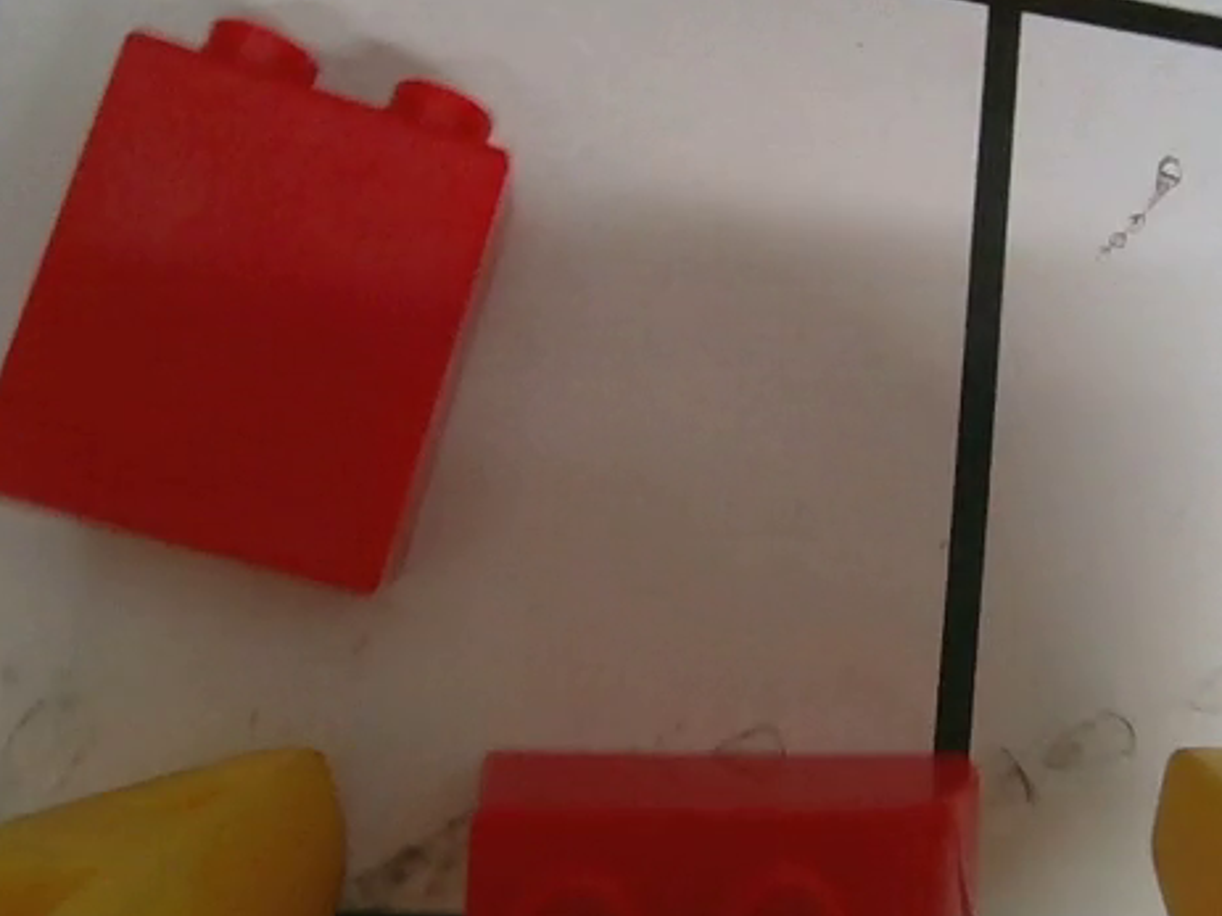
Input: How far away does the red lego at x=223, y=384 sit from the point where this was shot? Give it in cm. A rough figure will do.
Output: About 8 cm.
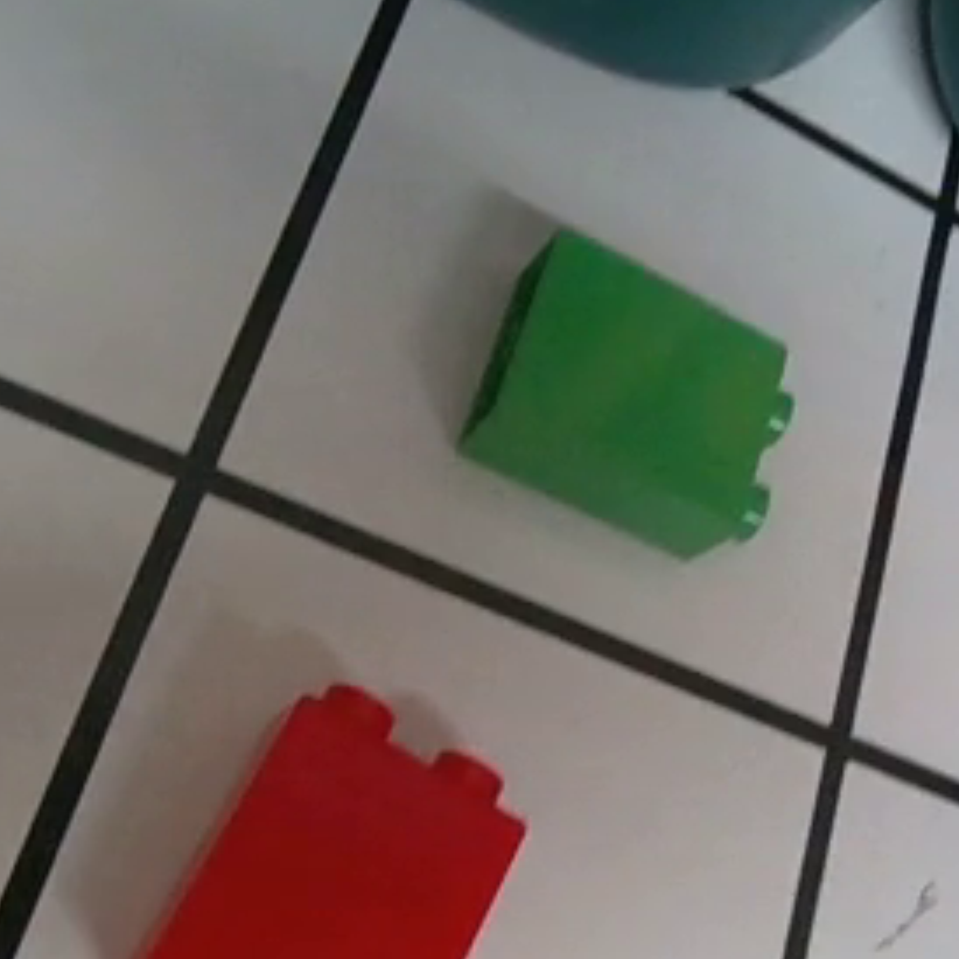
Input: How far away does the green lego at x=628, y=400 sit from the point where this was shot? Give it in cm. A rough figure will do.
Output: About 19 cm.
